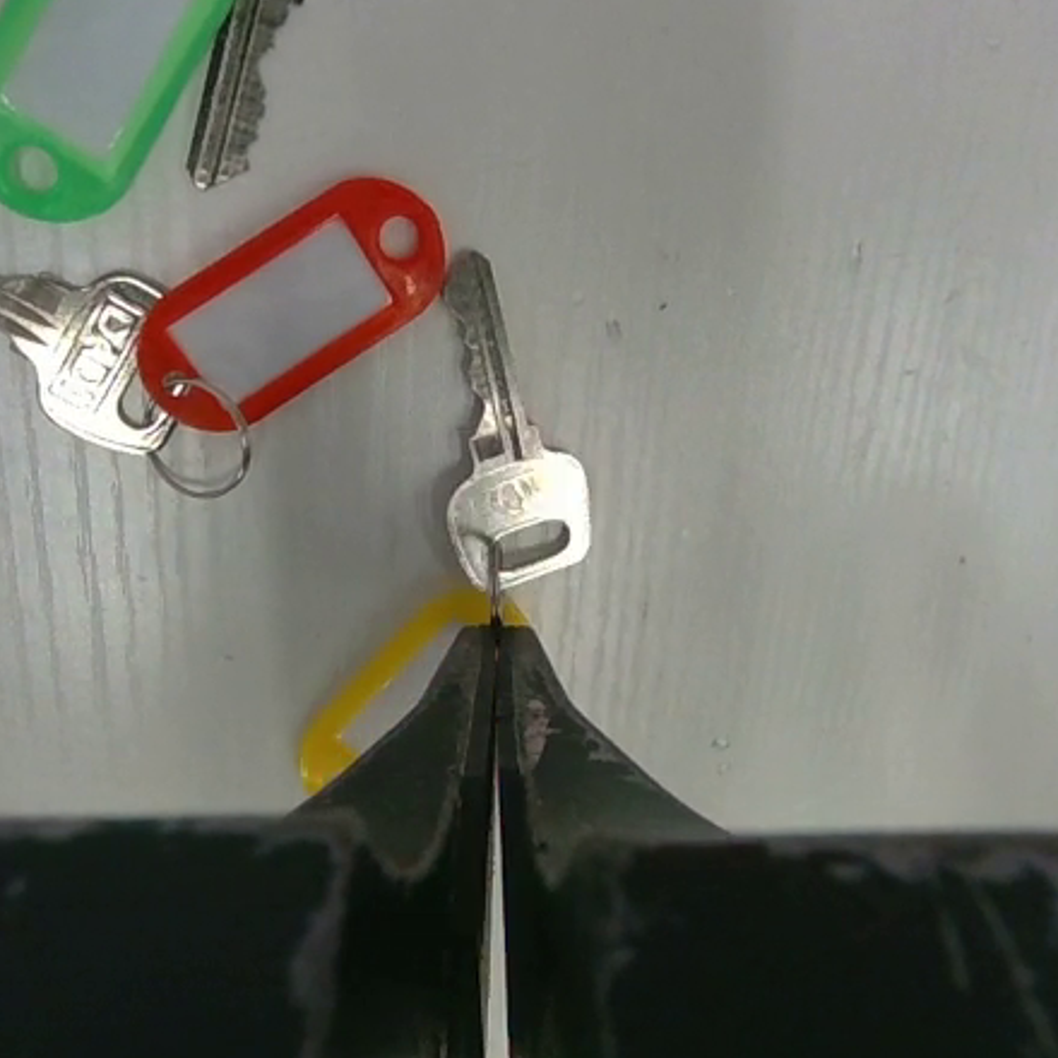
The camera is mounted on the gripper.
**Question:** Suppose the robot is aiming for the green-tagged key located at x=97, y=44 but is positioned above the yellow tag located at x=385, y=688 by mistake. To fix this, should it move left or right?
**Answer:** Left

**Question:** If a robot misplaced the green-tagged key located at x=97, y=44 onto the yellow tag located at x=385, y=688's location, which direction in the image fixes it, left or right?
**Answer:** Left

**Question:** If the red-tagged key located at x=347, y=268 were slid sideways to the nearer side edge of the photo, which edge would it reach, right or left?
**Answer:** Left

